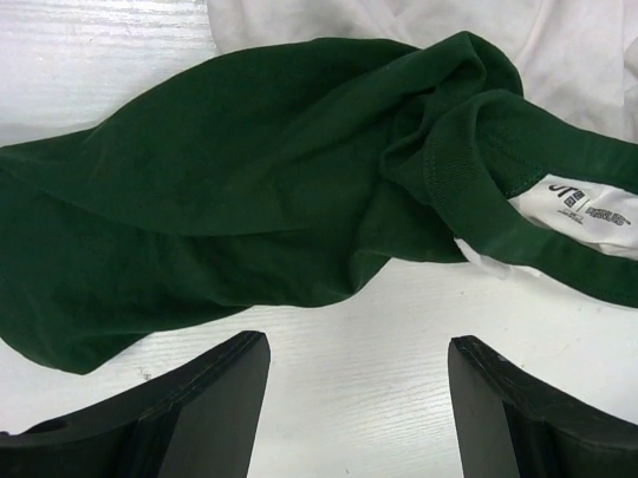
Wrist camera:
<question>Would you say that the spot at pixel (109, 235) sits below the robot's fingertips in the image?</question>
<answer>no</answer>
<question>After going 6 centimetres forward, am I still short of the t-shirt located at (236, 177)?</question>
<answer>yes</answer>
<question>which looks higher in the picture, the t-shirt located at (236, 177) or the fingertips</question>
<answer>the t-shirt located at (236, 177)</answer>
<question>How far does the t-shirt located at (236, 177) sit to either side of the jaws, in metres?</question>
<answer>left: 0.059 metres</answer>
